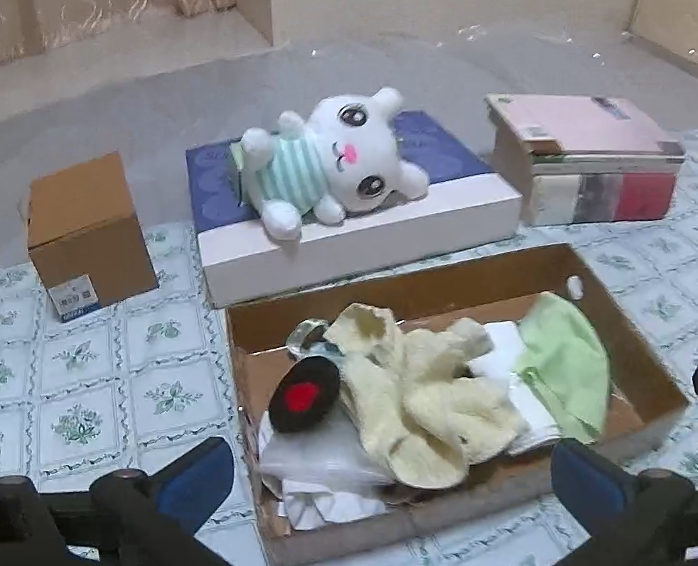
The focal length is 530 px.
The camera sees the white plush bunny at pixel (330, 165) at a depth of 51 cm.
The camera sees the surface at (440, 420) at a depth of 35 cm.
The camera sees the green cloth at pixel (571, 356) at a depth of 41 cm.
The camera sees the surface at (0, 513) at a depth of 7 cm.
